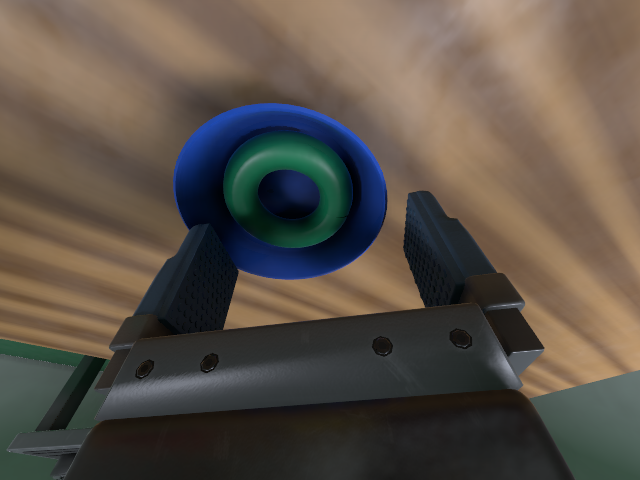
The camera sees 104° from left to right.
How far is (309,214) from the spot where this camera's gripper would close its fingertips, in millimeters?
32

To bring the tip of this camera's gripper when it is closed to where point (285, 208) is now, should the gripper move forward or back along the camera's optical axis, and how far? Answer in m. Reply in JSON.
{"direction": "forward", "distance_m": 0.026}

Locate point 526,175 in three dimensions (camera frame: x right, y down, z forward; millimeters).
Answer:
(126, -39, 153)

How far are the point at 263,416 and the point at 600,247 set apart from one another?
0.277m

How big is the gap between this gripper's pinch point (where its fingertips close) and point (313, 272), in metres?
0.032

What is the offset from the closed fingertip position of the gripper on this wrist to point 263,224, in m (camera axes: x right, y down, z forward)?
(-0.028, -0.007, 0.010)

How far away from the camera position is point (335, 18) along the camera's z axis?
0.103m

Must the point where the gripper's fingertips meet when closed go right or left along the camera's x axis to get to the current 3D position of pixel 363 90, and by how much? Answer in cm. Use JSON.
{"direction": "right", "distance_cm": 2.5}

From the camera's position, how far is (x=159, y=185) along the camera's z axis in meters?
0.152

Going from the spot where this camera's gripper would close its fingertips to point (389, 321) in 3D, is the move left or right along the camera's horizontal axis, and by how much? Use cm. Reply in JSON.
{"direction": "right", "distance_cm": 2.1}

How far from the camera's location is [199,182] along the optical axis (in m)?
0.124

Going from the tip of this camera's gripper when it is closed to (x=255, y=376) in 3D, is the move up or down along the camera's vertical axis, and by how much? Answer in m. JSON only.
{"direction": "down", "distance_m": 0.034}

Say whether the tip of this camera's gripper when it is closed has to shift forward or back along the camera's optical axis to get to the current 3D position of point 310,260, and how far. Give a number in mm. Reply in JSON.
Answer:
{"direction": "forward", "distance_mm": 28}

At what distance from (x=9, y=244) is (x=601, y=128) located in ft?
1.264

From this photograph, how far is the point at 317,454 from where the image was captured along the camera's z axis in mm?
46

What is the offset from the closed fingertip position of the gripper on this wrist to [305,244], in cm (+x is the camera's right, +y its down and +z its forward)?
(-0.5, 0.4, 1.8)

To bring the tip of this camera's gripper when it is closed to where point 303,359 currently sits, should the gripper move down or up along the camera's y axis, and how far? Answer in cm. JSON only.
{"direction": "down", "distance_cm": 3.0}

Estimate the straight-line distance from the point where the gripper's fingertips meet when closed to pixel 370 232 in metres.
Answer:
0.031

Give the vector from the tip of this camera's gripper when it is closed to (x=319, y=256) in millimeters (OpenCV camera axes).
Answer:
(4, 12, 27)

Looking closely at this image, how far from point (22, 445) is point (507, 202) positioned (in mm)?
642
